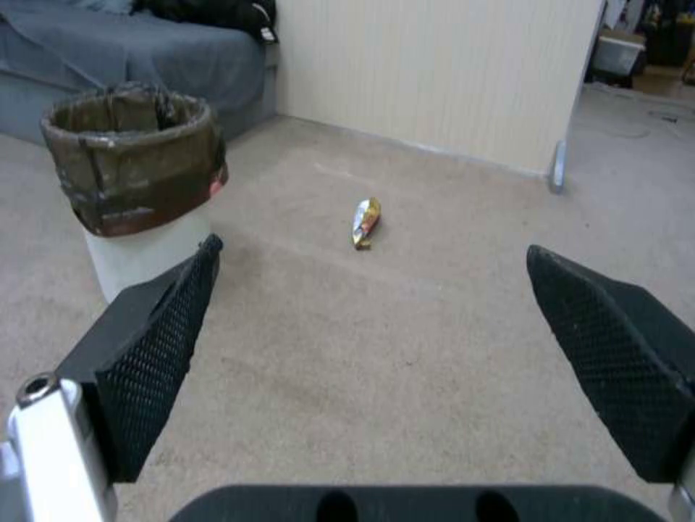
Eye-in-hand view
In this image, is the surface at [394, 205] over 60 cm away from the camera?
yes
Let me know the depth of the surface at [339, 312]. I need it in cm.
It's 68.3 cm away.
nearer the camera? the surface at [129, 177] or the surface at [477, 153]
The surface at [129, 177], by the look of it.
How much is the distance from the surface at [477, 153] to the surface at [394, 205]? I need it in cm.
56.6 cm
